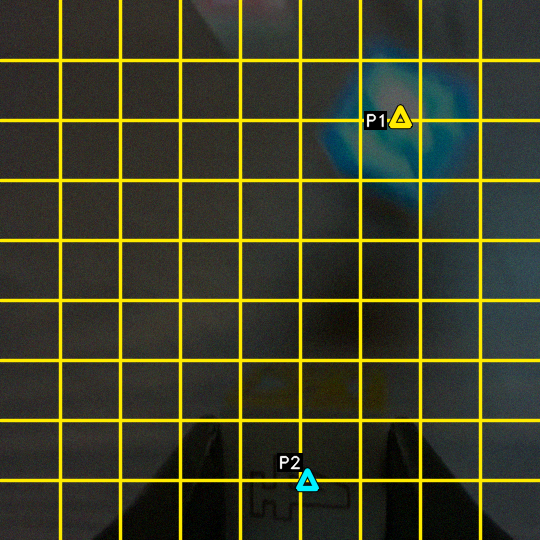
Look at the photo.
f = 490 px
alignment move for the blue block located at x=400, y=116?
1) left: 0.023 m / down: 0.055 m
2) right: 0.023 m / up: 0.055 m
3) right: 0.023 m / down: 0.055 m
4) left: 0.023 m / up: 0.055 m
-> 2) right: 0.023 m / up: 0.055 m
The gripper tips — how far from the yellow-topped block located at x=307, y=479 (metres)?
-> 0.011 m
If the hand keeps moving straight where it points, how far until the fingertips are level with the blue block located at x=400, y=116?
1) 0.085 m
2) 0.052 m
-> 2) 0.052 m
